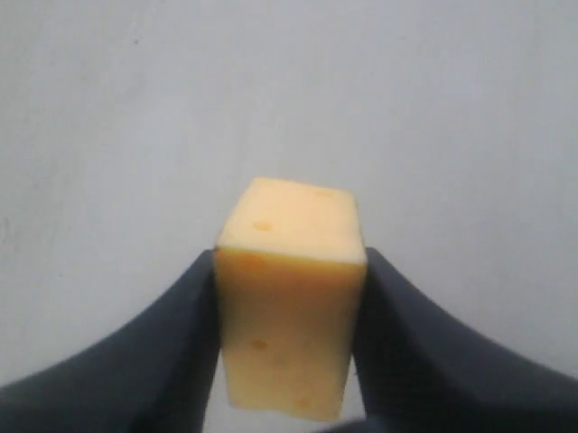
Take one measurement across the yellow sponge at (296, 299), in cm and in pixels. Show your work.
True size ≈ 3.4 cm
Opposite edges: (217, 286), (356, 310)
Size in the image = √((356 − 217)² + (310 − 286)²) = 141 px
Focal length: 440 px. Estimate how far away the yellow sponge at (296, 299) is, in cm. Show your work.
Distance = focal length × true size / size in the image = 440 × 3.4 / 141 = 10.6 cm
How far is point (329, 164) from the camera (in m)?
0.248
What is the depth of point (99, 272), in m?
0.222
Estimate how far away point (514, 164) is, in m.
0.263
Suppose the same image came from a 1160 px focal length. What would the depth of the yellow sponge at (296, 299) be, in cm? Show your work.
Distance = focal length × true size / size in the image = 1160 × 3.4 / 141 = 28.0 cm
